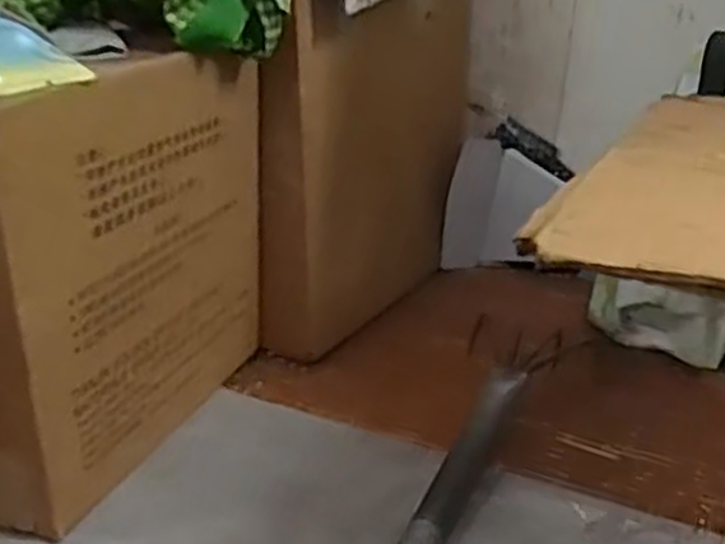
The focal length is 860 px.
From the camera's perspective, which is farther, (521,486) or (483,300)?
(483,300)

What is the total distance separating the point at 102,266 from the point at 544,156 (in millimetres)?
560

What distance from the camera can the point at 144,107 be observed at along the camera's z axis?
1.807 ft

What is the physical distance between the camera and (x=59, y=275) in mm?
501

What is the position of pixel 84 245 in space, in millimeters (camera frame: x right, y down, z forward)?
(-163, -15, 517)

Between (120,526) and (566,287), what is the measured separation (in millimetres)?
598

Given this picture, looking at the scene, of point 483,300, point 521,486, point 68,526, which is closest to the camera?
point 68,526

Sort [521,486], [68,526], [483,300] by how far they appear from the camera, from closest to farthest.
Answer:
[68,526], [521,486], [483,300]

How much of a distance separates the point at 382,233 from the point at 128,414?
1.074 feet

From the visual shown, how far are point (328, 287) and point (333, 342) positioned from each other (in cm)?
6.4

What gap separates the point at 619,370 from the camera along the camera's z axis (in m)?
0.766

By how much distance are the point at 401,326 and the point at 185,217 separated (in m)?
0.321

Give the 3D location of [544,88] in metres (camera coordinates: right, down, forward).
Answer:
(0.199, -0.198, 0.938)

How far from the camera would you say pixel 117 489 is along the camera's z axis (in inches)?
23.29

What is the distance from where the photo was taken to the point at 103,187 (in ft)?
1.721

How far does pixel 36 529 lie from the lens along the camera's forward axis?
1.741 feet

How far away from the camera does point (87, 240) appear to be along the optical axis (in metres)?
0.520

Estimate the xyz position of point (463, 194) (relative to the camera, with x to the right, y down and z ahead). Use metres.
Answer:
(0.110, -0.083, 0.932)

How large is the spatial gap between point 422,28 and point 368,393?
0.348m

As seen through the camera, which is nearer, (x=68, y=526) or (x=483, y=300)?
(x=68, y=526)

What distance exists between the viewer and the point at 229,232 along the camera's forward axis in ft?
2.247

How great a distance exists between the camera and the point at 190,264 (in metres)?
0.638
